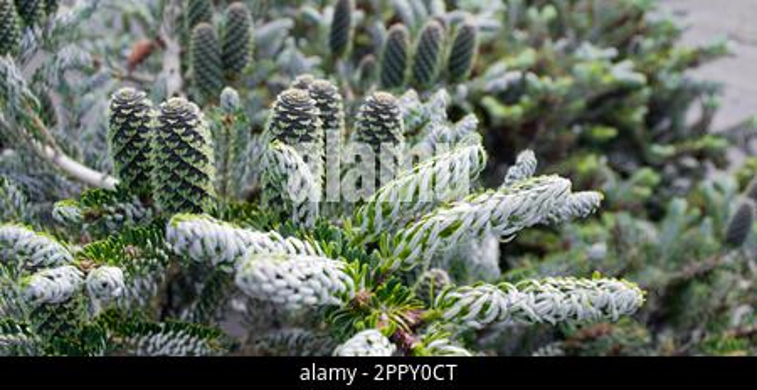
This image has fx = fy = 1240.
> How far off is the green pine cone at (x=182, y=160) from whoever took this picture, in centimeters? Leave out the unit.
62.5
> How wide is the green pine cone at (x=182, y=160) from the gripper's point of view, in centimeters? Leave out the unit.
3.0
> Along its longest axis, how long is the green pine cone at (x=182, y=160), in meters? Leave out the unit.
0.058
